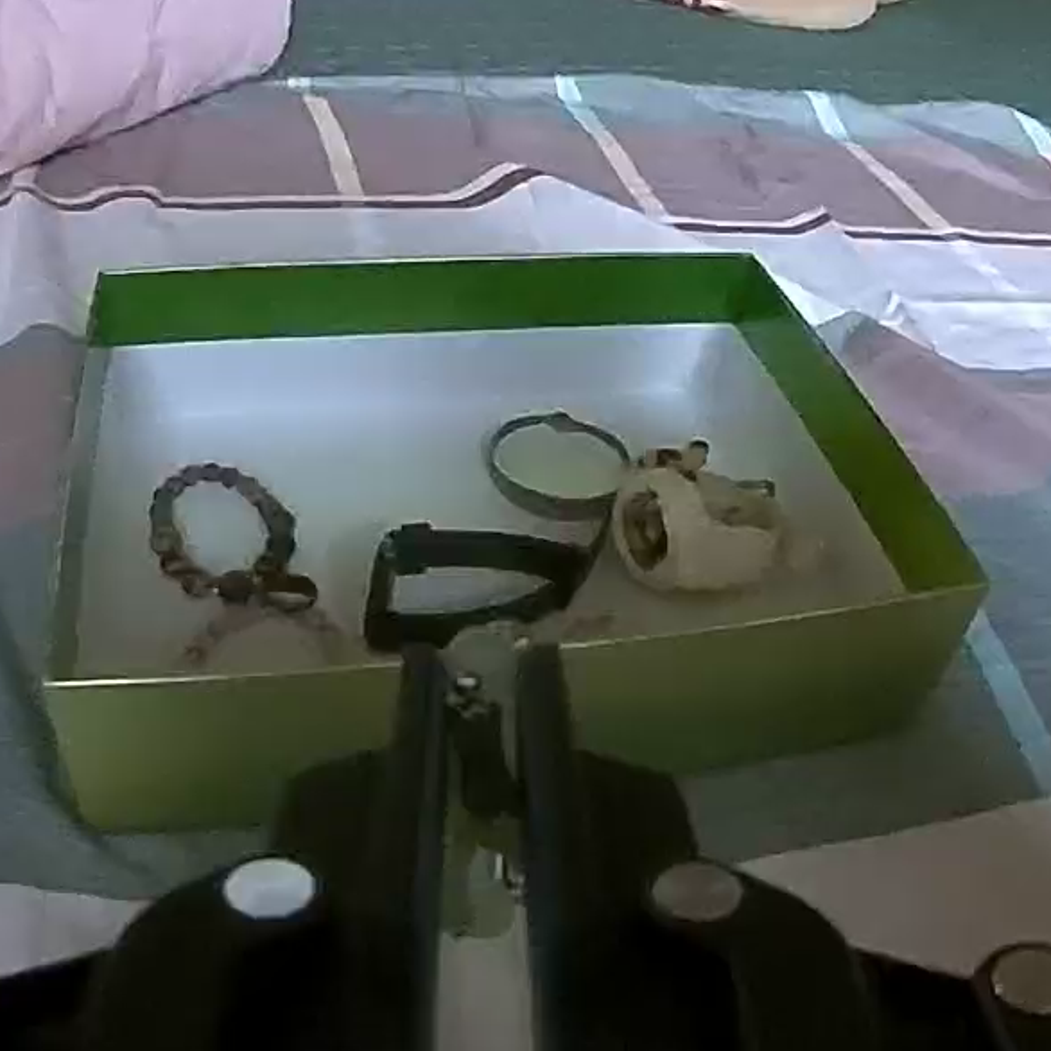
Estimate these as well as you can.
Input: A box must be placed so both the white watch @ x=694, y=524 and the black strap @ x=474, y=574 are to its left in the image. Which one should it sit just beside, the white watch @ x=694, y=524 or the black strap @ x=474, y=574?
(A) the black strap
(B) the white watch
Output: (B)
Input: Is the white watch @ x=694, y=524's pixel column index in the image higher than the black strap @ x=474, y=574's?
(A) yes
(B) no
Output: (A)
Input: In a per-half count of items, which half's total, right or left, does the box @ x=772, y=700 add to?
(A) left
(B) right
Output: (B)
